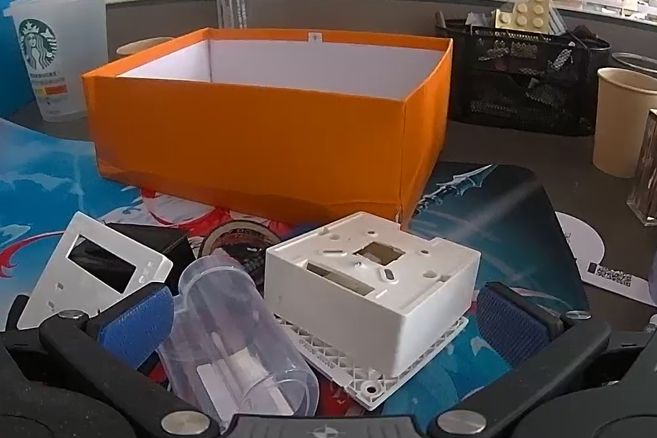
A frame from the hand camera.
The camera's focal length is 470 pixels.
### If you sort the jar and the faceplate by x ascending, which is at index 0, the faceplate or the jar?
the faceplate

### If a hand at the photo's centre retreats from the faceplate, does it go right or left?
right

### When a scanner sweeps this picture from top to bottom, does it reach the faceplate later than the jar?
no

